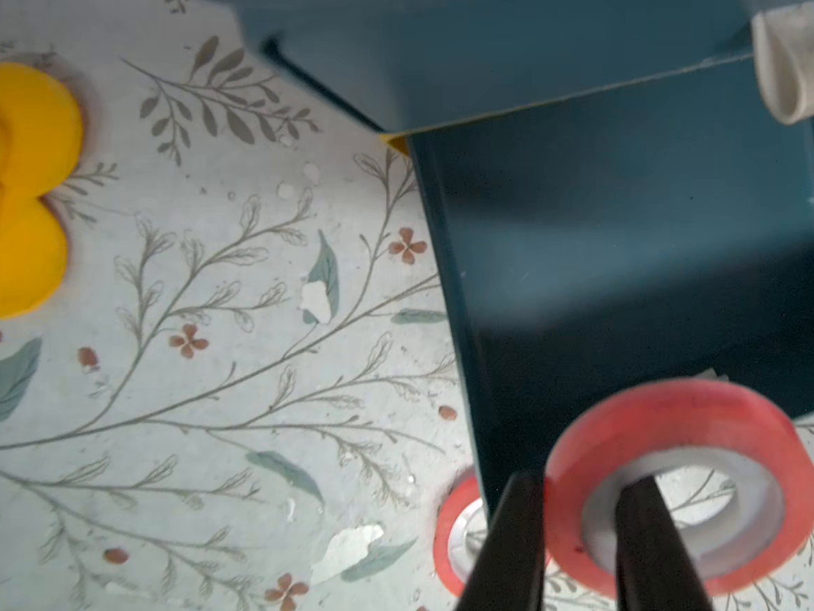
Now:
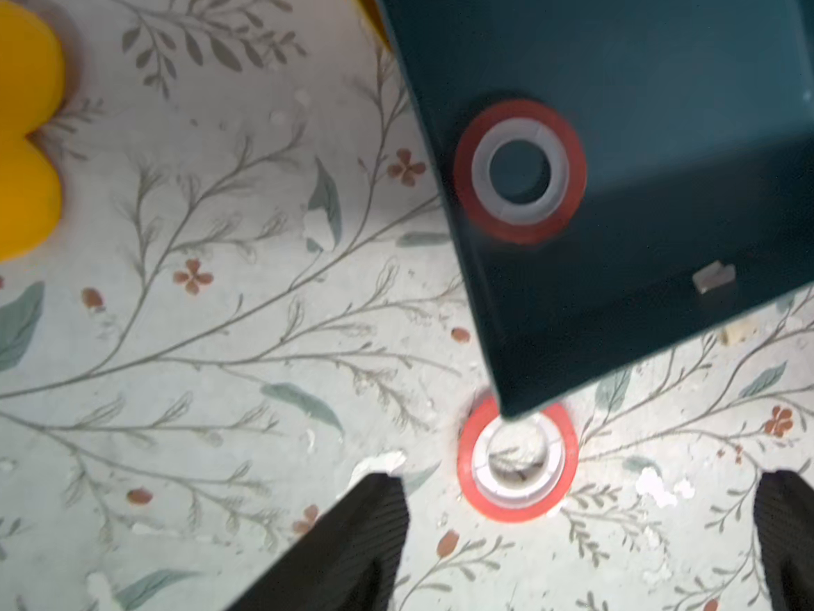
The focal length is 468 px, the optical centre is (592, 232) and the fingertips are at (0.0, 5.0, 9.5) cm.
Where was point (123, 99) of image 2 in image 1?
[136, 165]
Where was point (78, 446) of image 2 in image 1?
[60, 502]
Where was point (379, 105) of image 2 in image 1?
[386, 184]
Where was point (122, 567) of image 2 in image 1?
out of view
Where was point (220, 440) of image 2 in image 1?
[200, 504]
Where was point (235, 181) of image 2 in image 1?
[238, 250]
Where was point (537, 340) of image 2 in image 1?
[524, 424]
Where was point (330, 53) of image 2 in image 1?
[342, 130]
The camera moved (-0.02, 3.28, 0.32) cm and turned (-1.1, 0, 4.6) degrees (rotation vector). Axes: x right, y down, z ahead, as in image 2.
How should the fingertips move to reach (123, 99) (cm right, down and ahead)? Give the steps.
Same point in image 1: (136, 165)
Lens distortion: small
Without the rotation = (136, 165) rotated by (1.1, 0, -4.6) degrees = (131, 193)
Disparity in y = 193 - 99 = 94 px
Pixels from centre = 193 - 232 = -39 px
Depth = (focal length * move down - pixels from centre * move ahead) / disparity = (468 * 3.28 - (-39) * 0.32) / 94 = (1535.04 - (-12.48)) / 94 = 1547.52 / 94 = 16.5 cm
Right of the camera: about -16.6 cm
Down from the camera: about -4.4 cm
Offset = (right, down, depth) - fingertips = (-16.6, -4.4, 16.5) - (0.0, 5.0, 9.5) = (-16.6, -9.4, 7.0) cm
Is that point where the fingertips would close? no
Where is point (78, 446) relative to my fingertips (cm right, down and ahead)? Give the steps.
Same point in image 1: (60, 502)
Lens distortion: small
Without the rotation = (60, 502) rotated by (1.1, 0, -4.6) degrees = (89, 531)
Disparity in y = 531 - 446 = 85 px
Pixels from centre = 531 - 232 = 299 px
Depth = (focal length * move down - pixels from centre * move ahead) / disparity = (468 * 3.28 - 299 * 0.32) / 85 = (1535.04 - 95.68) / 85 = 1439.36 / 85 = 16.9 cm
Right of the camera: about -18.7 cm
Down from the camera: about 7.3 cm
Offset = (right, down, depth) - fingertips = (-18.7, 7.3, 16.9) - (0.0, 5.0, 9.5) = (-18.7, 2.3, 7.4) cm
Is that point where the fingertips would close? no
